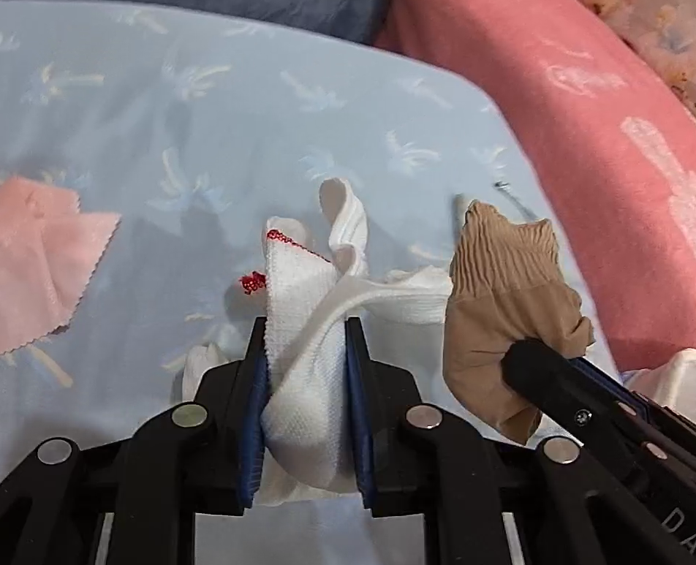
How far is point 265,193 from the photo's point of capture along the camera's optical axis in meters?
0.253

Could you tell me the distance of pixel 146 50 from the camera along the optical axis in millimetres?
264

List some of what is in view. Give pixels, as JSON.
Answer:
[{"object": "white sock", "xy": [302, 324]}]

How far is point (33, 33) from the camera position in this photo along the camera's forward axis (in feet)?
0.759

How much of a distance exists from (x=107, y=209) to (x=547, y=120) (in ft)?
1.512

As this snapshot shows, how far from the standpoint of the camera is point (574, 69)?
0.485 meters

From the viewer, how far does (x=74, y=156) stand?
210mm

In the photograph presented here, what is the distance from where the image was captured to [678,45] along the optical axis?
73.1 cm

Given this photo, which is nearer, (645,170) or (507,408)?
(507,408)

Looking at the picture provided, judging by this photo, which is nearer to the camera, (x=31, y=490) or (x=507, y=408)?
(x=31, y=490)

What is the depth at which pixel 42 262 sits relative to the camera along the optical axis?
16.7 centimetres

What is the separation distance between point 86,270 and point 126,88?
0.442ft

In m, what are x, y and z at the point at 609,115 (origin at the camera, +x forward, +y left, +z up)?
(0.459, -0.328, 0.191)

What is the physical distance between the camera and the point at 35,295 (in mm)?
164

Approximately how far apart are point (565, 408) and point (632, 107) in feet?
2.039

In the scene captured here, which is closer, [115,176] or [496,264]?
[496,264]

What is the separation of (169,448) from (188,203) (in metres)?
0.181

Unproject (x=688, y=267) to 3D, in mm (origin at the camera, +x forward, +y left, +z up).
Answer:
(392, -376, -1)
